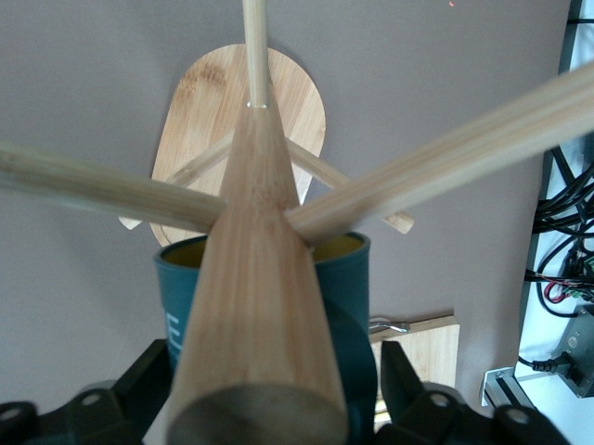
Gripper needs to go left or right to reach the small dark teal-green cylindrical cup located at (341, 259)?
right
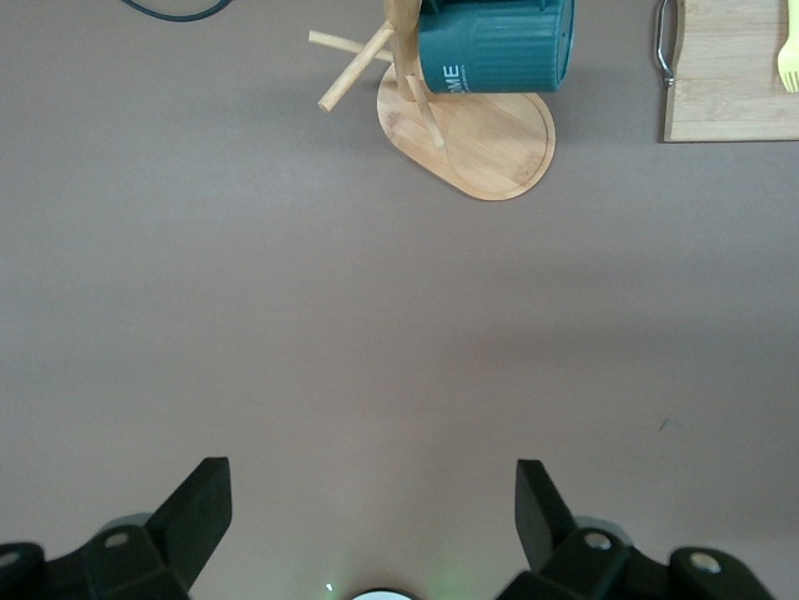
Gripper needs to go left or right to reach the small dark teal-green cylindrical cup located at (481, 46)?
right
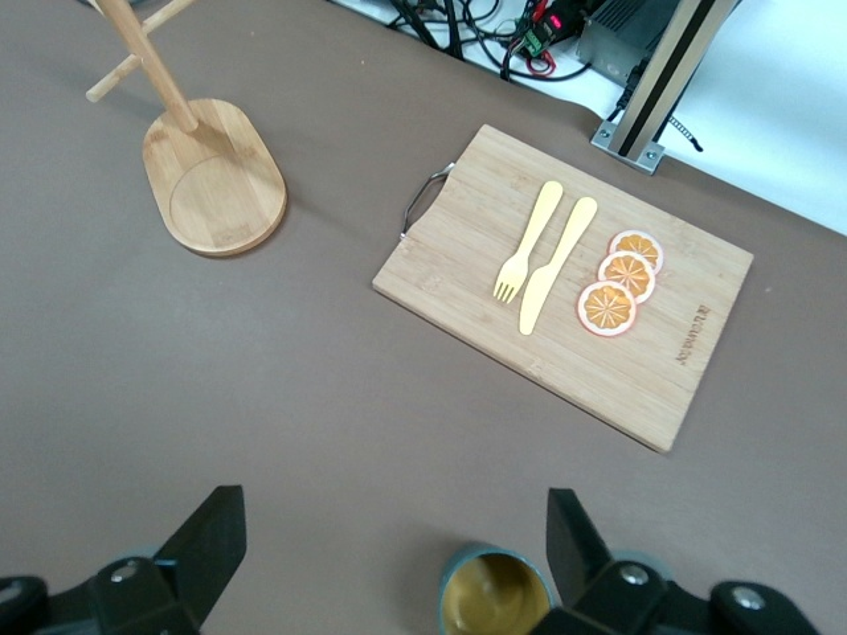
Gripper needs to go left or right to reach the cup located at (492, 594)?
right
